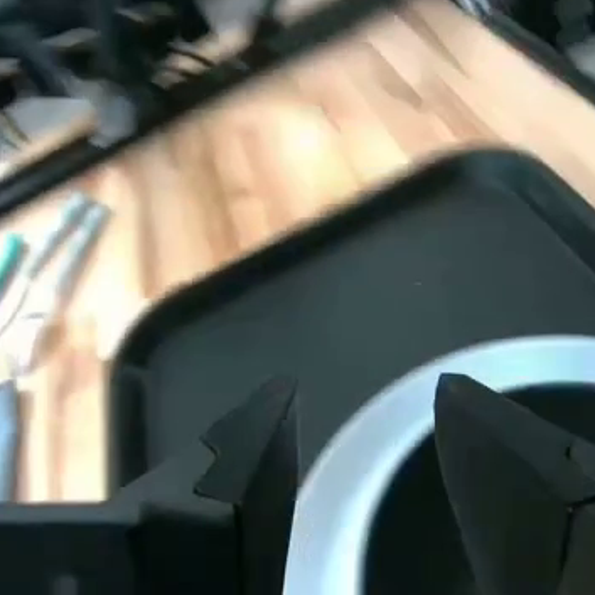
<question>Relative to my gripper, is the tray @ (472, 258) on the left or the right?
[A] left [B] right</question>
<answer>[B] right</answer>
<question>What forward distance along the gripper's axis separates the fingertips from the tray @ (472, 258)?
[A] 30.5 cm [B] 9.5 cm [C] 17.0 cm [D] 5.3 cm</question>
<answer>[A] 30.5 cm</answer>
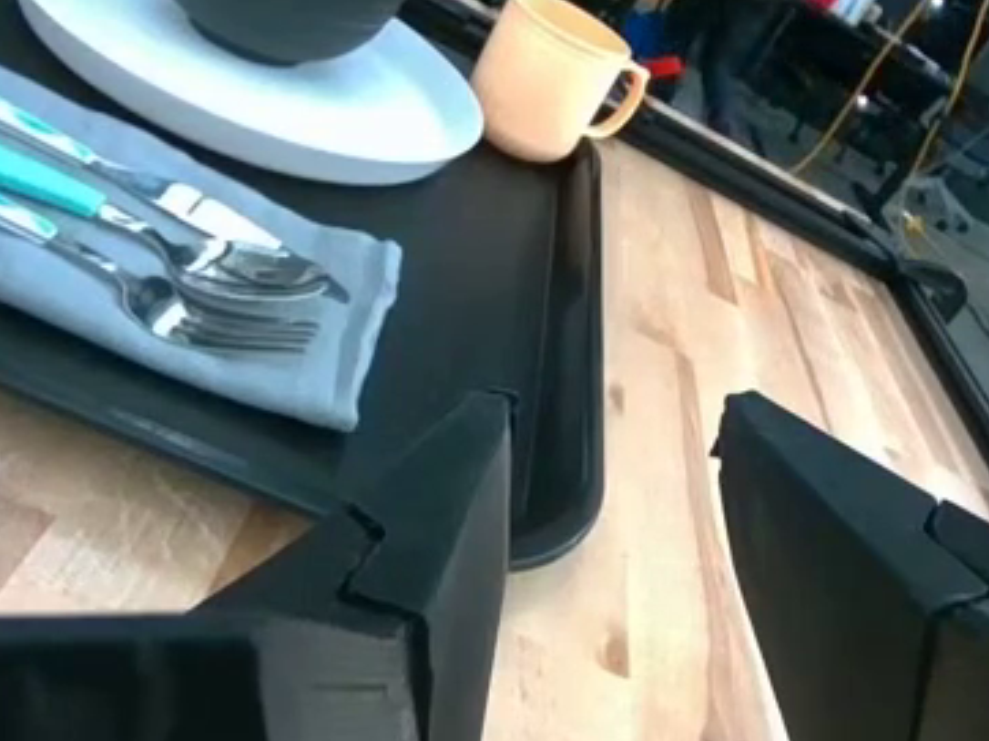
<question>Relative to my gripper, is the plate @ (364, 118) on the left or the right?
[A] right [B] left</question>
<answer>[B] left</answer>
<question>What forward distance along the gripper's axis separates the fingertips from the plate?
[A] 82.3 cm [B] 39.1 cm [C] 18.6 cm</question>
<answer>[B] 39.1 cm</answer>
